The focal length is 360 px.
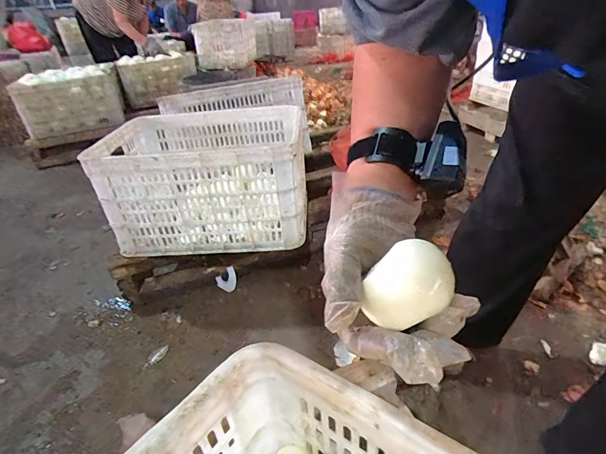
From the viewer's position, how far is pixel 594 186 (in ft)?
1.695

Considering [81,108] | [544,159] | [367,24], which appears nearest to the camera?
[367,24]

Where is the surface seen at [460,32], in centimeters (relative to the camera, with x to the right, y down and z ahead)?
(14.2, -17.6, 32.9)

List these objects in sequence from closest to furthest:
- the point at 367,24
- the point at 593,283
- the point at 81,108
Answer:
the point at 367,24, the point at 593,283, the point at 81,108

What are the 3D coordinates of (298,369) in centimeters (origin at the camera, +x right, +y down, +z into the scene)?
(-0.4, 13.2, 33.7)

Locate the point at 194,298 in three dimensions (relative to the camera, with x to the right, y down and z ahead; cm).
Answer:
(-31.0, 20.4, 104.1)

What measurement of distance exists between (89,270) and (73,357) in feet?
1.200

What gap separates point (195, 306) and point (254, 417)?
68.0 centimetres

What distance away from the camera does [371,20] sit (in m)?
0.331

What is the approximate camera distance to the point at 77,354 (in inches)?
36.62

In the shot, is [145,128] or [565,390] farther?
[145,128]

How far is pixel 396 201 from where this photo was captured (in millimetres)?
333

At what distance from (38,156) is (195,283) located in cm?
178.5

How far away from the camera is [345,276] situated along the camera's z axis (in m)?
0.265

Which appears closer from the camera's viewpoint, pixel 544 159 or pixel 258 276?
pixel 544 159

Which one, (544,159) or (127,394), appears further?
(127,394)

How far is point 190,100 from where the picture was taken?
46.65 inches

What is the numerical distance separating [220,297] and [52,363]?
0.434 meters

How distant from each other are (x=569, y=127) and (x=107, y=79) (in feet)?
7.343

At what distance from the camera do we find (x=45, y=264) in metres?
1.298

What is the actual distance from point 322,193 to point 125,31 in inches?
78.50

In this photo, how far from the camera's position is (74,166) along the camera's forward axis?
2.061 meters

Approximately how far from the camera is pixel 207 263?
1.110 meters
